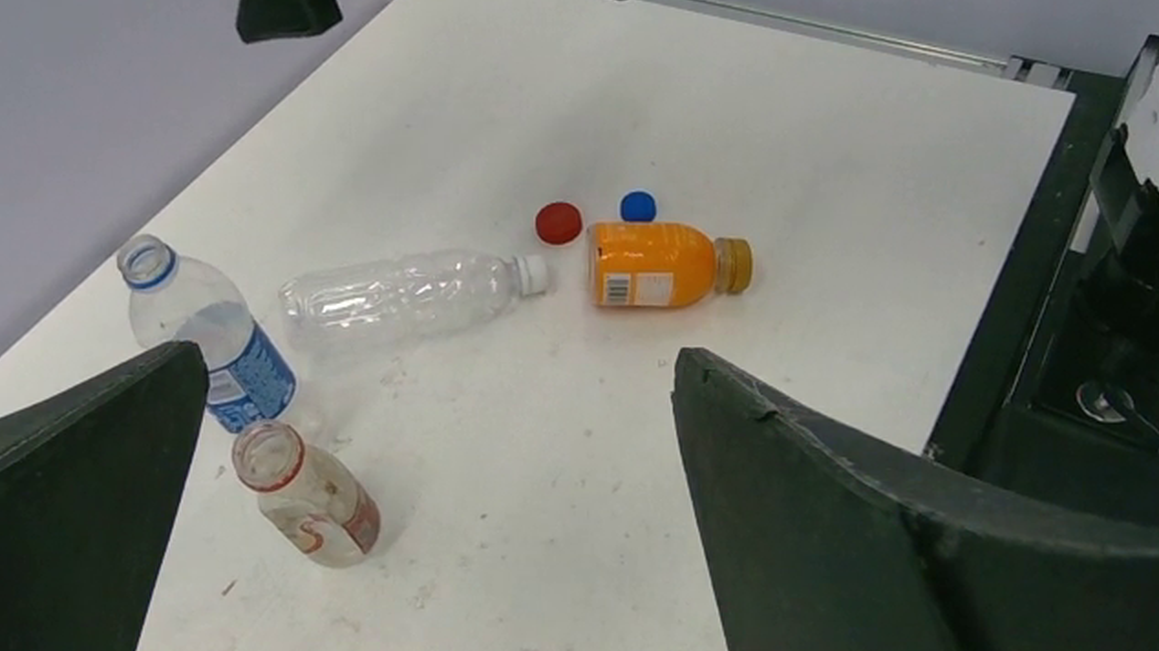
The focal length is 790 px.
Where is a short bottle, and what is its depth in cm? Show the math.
Position in the image: (306, 490)
Endpoints: (273, 522), (339, 461)
Size in the image = √((339 - 273)² + (522 - 461)²) = 90 px
Actual size ≈ 5.4 cm
Distance = focal length × actual size / size in the image = 790 × 5.4 / 90 = 47.4 cm
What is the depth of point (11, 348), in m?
0.730
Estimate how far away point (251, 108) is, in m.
0.870
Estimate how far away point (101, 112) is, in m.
0.727
